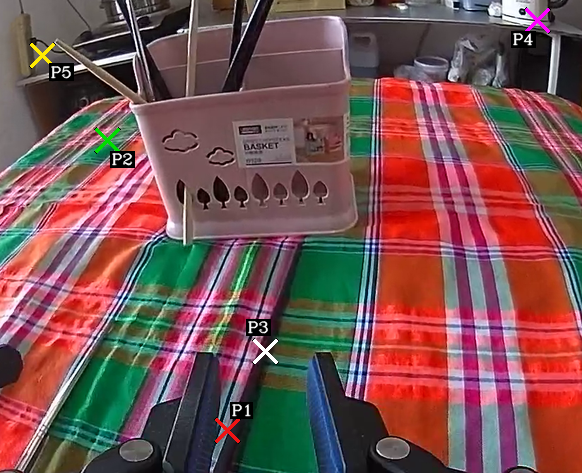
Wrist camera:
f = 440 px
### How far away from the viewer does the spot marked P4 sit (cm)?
Approximately 95.4 centimeters

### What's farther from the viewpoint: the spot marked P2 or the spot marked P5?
The spot marked P5

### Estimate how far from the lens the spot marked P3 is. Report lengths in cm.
Approximately 23.1 centimeters

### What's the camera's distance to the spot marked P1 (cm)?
Approximately 19.3 centimeters

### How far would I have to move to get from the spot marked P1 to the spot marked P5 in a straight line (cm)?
Approximately 164.7 centimeters

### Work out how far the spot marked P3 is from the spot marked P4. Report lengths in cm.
Approximately 120.8 centimeters

